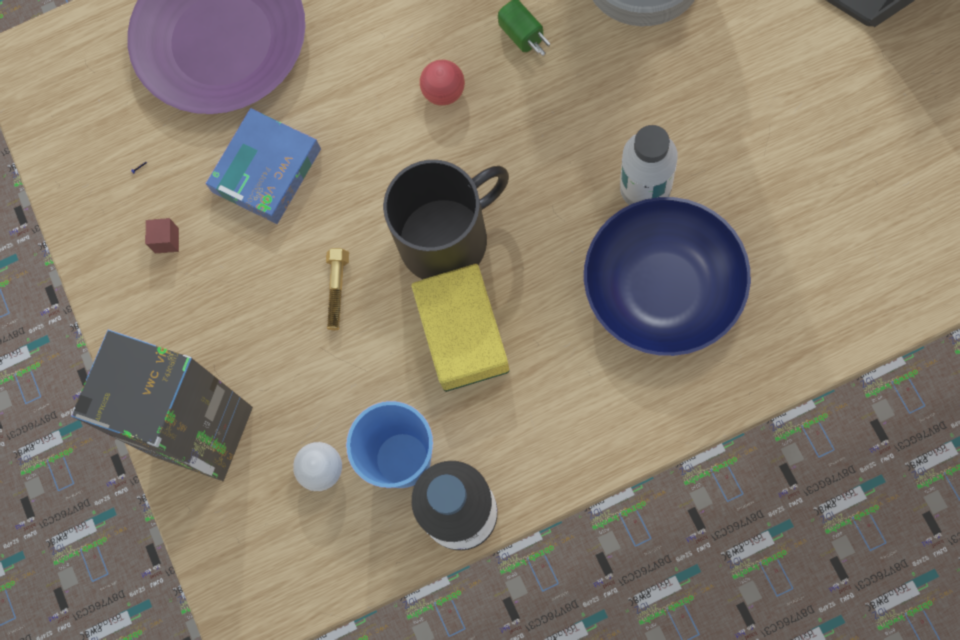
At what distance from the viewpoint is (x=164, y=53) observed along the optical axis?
1.276 metres

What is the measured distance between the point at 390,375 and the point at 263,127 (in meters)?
0.268

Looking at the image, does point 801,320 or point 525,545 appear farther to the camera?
point 525,545

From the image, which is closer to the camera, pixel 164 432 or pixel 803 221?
pixel 164 432

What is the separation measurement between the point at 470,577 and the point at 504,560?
0.191 ft

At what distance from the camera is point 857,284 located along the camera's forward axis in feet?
3.846

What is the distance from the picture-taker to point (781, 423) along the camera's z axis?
201.2 cm

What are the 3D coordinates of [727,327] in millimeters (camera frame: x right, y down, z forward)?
(217, 7, 1135)

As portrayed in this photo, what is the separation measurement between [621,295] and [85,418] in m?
0.481

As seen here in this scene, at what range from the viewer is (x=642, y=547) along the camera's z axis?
1978mm

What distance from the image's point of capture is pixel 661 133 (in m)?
1.107

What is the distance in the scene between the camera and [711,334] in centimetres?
114.7

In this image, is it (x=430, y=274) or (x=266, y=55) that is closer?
(x=430, y=274)

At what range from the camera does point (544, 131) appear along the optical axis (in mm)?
1233

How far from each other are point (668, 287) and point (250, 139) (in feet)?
1.364

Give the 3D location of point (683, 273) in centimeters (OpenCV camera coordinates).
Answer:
(18.6, -4.2, 118.3)

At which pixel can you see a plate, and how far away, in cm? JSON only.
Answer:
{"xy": [214, 50], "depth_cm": 127.6}

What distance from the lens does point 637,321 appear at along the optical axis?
1.173 metres

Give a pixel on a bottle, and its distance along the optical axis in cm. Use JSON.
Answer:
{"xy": [648, 165], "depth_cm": 111.9}
